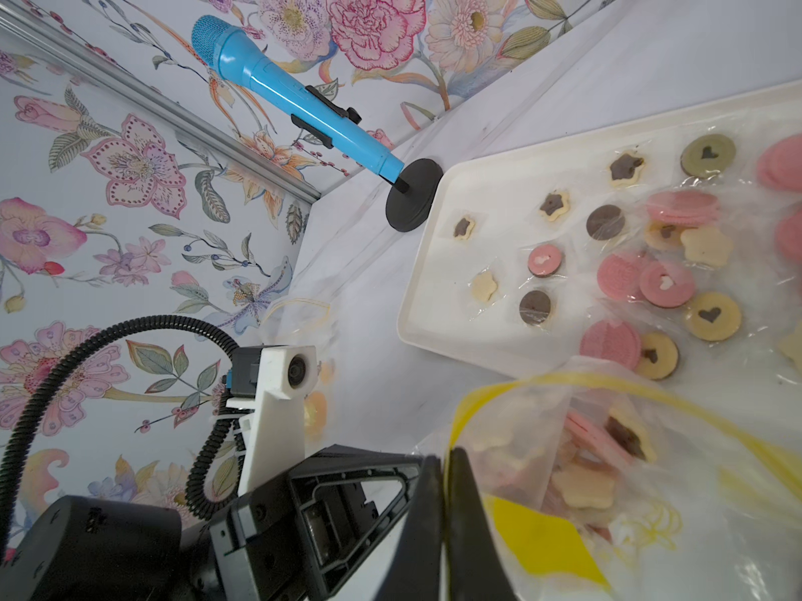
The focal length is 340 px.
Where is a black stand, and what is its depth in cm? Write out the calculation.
Location: (414, 189)
Edge pixels: (399, 231), (424, 159)
Size in pixels = sqrt((424 - 399)**2 + (231 - 159)**2) = 76 px
Real size ~ 11.0 cm
Distance = focal length * real size / size in pixels = 340 * 11.0 / 76 = 49.2 cm
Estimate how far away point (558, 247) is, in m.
0.314
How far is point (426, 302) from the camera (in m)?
0.419
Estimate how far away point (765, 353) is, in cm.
19.3
